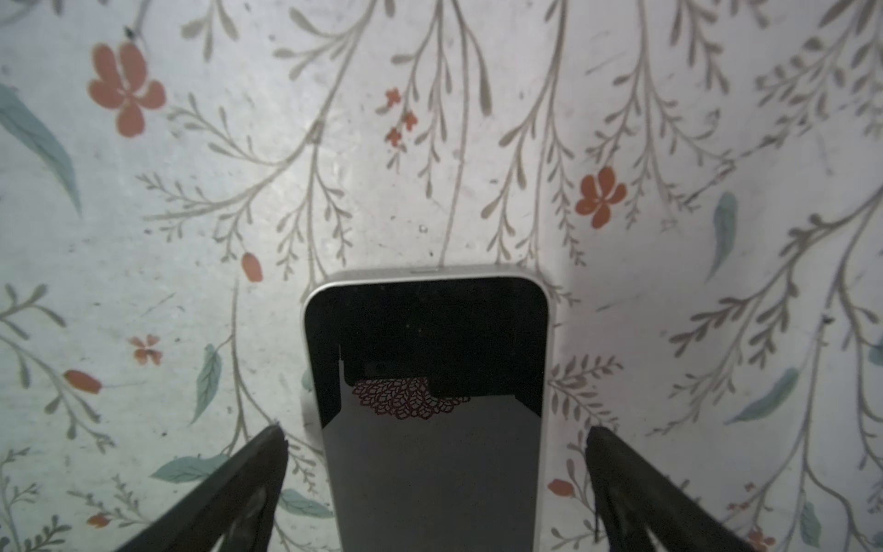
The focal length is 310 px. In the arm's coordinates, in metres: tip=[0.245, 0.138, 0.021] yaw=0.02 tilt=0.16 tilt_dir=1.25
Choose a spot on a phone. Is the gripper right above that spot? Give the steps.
Phone: pixel (429, 382)
Where the gripper would land: (438, 417)
Gap right in the picture ≈ -0.003 m
Gap up in the picture ≈ 0.013 m
Picture right, in the arm's axes = (cos(yaw), sin(yaw)) = (cos(0.02), sin(0.02)) = (1.000, 0.020)
Picture up, in the arm's axes = (-sin(yaw), cos(yaw)) = (-0.020, 1.000)
Move = gap right × picture right + gap up × picture up = -0.003 × (1.000, 0.020) + 0.013 × (-0.020, 1.000) = (-0.003, 0.013) m
Goal = tip + move = (0.245, 0.138) + (-0.003, 0.013) = (0.242, 0.151) m
Distance to move = √((-0.003)² + 0.013²) = 0.013 m
Lined up (within 0.02 m)? 0.013 < 0.02, so yes
